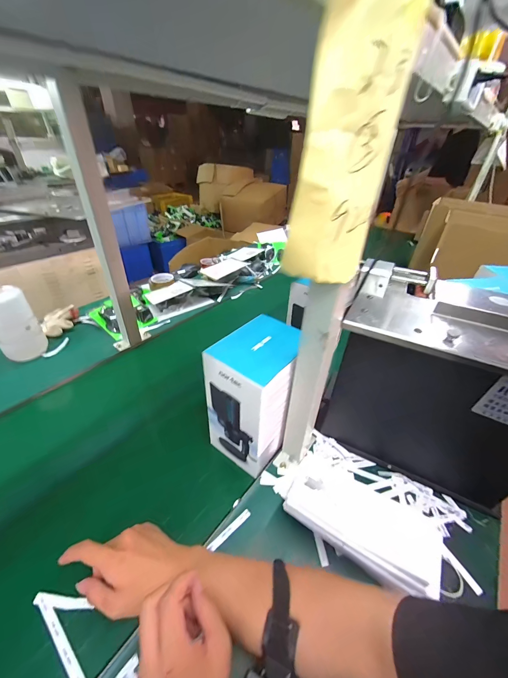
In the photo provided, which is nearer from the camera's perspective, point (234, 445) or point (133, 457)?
point (234, 445)

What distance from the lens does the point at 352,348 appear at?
58.3cm

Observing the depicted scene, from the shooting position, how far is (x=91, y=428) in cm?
61.8

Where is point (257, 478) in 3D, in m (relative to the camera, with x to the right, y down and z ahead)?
(0.007, 0.247, 0.487)

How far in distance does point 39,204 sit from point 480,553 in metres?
2.44

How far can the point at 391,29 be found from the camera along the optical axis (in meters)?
0.18

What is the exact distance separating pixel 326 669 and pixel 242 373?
0.31 meters

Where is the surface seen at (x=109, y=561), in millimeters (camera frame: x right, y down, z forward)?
(-173, 265, 326)

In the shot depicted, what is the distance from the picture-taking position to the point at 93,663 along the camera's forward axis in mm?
317

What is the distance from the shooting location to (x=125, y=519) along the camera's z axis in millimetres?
581

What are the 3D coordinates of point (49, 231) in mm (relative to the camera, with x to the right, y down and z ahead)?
(-1190, -624, 1591)

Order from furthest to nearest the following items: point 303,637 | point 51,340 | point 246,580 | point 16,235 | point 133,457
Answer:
point 16,235 → point 51,340 → point 133,457 → point 246,580 → point 303,637

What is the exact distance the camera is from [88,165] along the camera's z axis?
0.54 metres

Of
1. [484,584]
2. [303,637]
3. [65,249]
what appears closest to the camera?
[303,637]

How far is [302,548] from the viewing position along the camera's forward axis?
1.329 ft

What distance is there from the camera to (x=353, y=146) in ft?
0.71

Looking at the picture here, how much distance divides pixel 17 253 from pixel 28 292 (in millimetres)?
237

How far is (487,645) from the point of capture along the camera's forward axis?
0.790ft

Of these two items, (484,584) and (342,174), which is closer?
(342,174)

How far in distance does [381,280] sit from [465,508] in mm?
407

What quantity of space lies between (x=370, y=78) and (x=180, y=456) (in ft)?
2.34

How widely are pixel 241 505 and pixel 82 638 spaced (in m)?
0.24
